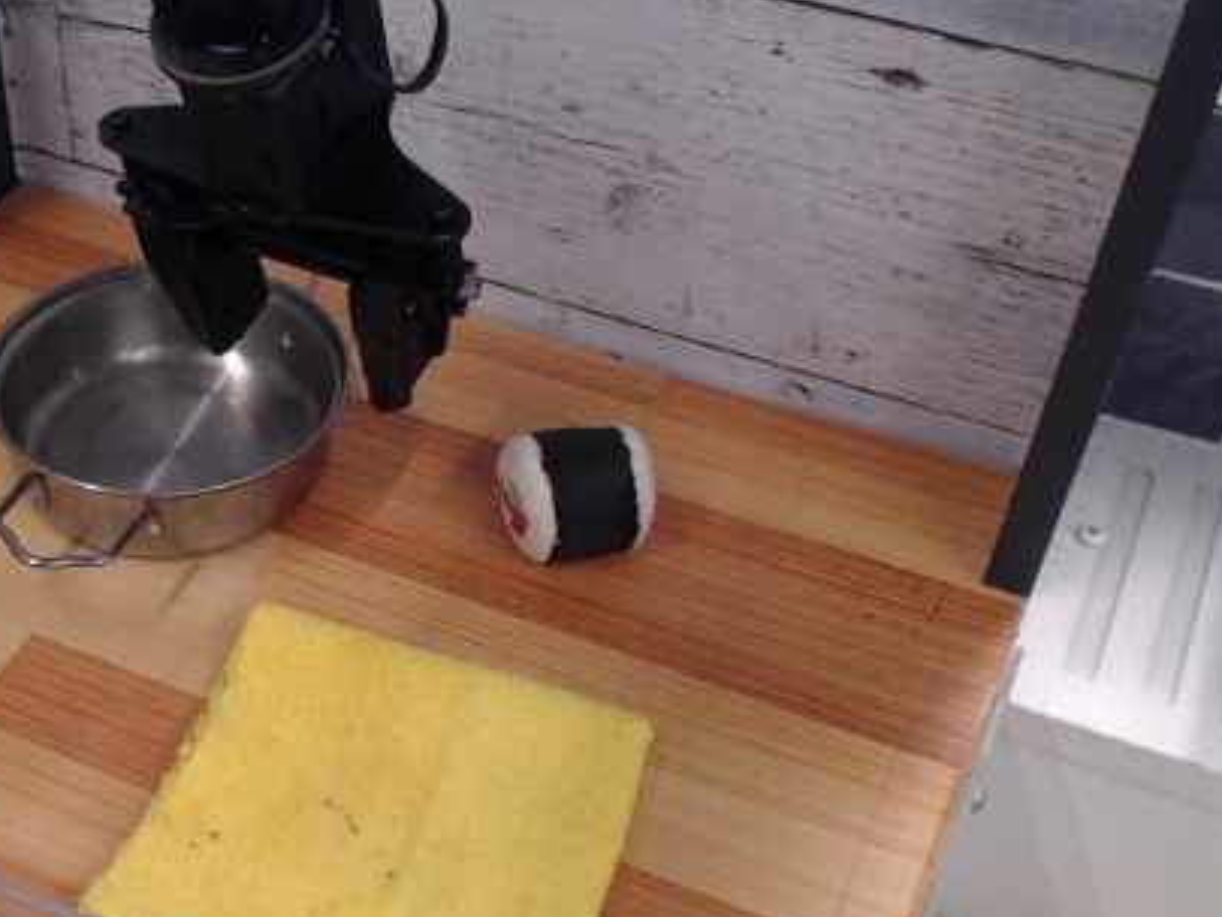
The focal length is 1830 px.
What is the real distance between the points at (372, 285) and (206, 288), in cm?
6.5
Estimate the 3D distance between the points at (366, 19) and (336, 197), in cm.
4.1
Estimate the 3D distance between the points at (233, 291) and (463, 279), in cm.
8.4
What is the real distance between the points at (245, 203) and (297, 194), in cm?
1.5
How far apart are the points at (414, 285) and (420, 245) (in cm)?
0.9
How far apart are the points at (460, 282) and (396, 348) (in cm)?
2.4
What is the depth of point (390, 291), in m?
0.43
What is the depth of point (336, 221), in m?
0.42
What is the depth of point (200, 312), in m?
0.48
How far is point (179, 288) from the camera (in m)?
0.48
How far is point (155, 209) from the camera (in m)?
0.46
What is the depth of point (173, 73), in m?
0.40
